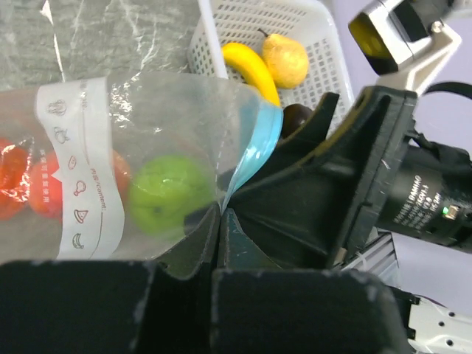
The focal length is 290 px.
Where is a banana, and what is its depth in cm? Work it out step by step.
Position in the image: (240, 57)
Opposite edges: (226, 44), (277, 91)
Size in pixels = sqrt((277 - 226)**2 + (91 - 44)**2) = 69 px
Real size ~ 10.1 cm
Distance from the camera = focal length * real size / size in pixels = 290 * 10.1 / 69 = 42.4 cm
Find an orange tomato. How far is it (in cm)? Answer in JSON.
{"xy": [13, 158], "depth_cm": 23.1}
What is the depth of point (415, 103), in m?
0.116
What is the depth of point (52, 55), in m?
0.296
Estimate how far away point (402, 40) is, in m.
0.154
